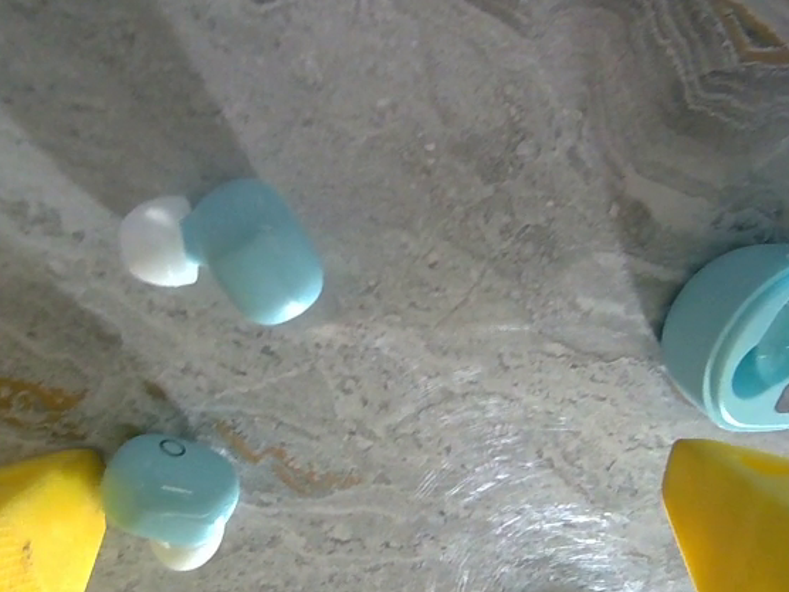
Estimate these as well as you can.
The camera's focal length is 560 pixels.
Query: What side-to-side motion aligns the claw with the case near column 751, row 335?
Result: 7.0 cm right.
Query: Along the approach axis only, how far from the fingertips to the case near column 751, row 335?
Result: Around 2.0 cm forward.
